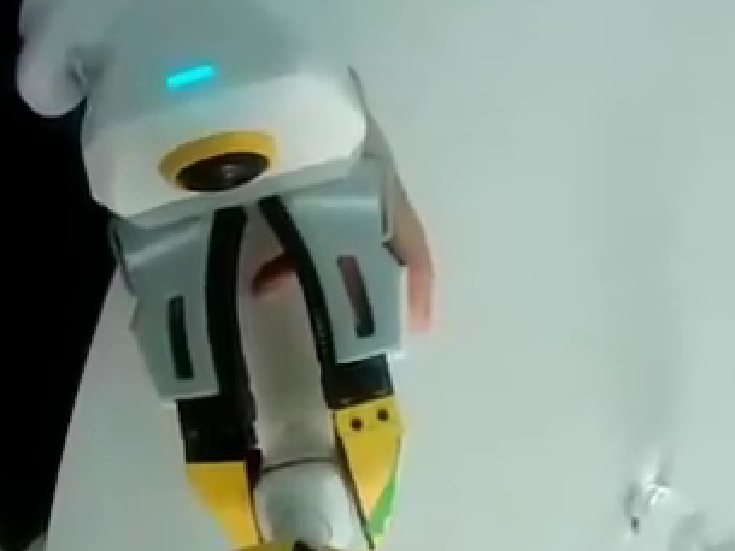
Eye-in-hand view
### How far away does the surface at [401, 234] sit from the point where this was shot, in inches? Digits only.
6.8

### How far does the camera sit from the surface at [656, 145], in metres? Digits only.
0.263

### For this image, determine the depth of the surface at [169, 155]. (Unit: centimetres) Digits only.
10.4

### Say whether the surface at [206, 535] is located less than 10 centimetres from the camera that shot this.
No

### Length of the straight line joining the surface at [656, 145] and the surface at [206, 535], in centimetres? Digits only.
32.6

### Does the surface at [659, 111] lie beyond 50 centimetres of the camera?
No

